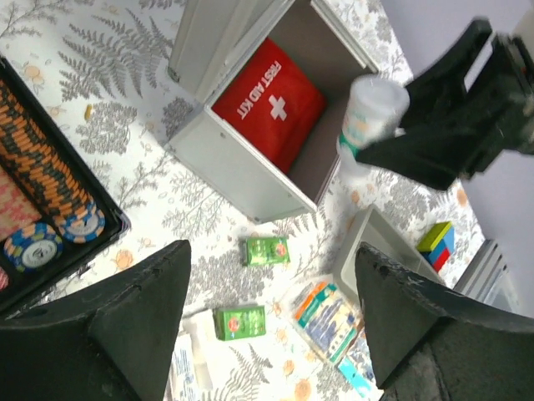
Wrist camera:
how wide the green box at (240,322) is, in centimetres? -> 3.6 cm
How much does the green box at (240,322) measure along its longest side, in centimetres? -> 6.1 cm
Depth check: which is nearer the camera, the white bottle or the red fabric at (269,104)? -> The white bottle
